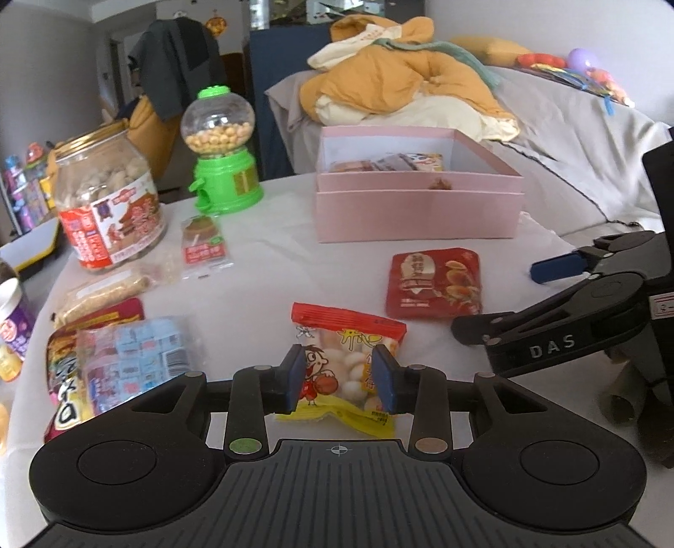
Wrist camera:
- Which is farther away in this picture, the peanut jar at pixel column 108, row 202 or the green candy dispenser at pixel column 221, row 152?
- the green candy dispenser
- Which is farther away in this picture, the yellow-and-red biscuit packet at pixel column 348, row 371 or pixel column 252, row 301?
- pixel column 252, row 301
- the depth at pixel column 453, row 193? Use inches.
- approx. 10.3 in
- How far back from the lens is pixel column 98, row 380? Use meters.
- approx. 0.147 m
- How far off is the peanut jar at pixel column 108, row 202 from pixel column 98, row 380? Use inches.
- approx. 7.0 in
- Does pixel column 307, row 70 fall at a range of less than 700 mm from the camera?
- no
